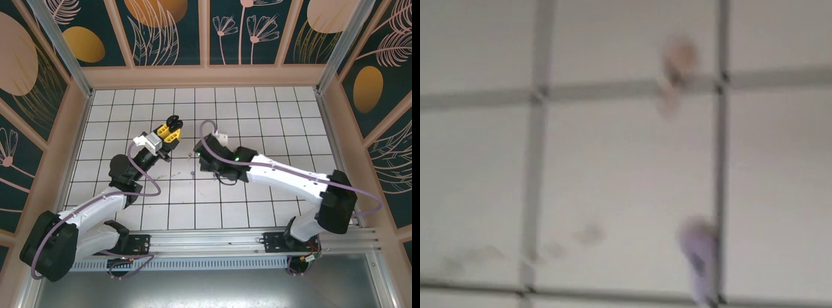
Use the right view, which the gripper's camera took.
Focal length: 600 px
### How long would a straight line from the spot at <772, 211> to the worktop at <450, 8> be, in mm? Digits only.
220

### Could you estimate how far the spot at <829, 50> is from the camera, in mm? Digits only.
255

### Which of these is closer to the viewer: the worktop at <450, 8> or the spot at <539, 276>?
spot at <539, 276>

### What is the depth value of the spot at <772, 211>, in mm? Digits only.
256

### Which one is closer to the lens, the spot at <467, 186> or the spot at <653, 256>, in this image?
spot at <653, 256>

